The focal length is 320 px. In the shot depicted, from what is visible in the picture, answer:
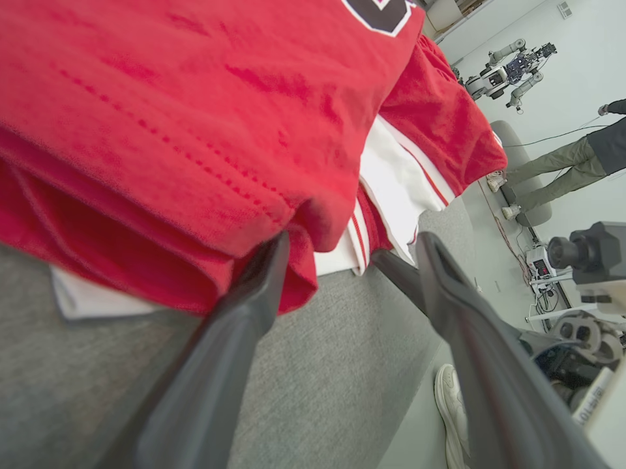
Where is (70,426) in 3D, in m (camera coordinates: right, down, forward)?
(-0.051, 0.040, 0.069)

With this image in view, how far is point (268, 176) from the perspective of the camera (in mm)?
76

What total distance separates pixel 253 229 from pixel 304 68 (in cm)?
6.2

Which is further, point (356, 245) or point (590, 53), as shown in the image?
point (590, 53)

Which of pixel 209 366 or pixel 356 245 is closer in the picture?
pixel 209 366

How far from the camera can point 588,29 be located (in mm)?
2303

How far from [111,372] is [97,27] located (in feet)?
0.251

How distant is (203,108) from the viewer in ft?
0.256

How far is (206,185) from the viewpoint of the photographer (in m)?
0.067

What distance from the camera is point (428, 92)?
7.87 inches

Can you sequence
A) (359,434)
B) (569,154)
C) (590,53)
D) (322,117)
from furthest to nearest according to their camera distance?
1. (590,53)
2. (569,154)
3. (359,434)
4. (322,117)

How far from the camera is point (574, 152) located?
2.004 meters

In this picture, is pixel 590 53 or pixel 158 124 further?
pixel 590 53

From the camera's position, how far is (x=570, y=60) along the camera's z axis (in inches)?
95.06

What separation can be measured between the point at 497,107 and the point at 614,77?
914 millimetres

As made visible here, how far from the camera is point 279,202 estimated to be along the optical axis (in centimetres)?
7.6

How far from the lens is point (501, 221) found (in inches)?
88.20

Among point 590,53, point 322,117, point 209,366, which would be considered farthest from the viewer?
point 590,53

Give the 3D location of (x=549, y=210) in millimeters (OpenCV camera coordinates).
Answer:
(1949, -195, 2432)

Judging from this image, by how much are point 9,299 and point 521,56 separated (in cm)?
315.0

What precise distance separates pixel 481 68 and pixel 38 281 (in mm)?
3530

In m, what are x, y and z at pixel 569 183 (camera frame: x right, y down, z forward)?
(1.840, -0.366, 2.088)

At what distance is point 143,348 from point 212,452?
1.42 inches
